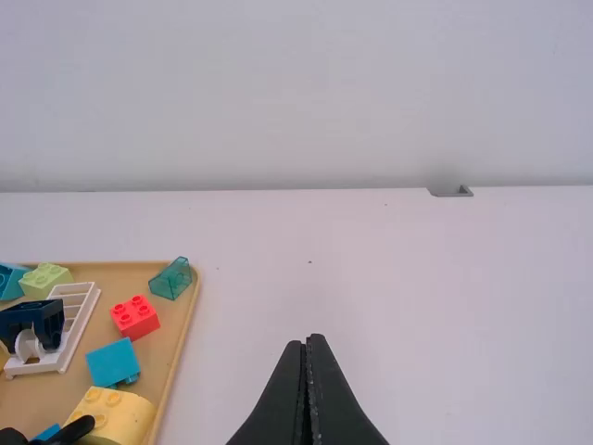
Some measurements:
1. what correction lines the end effector up with the yellow brick located at (124, 414)? horizontal and vertical
No need to be exact.
Left by 125 millimeters; down by 153 millimeters
2. By how much, and which way, is the wooden tray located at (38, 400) off to the side of the gripper? No need to be exact.
Left by 203 millimeters
3. Fingertips to the dark blue block located at (44, 315), what's the distance? No need to be exact.
280 millimeters
4. vertical distance from gripper axis to the wooden tray (gripper frame)? No need to be exact.
Down by 167 millimeters
5. How far should I advance the hand so its fingertips are level with the yellow brick located at (124, 414)? No need to be exact.
94 millimeters
6. From the fingertips, how far forward (along the gripper axis) is the wooden tray? No need to be exact.
117 millimeters
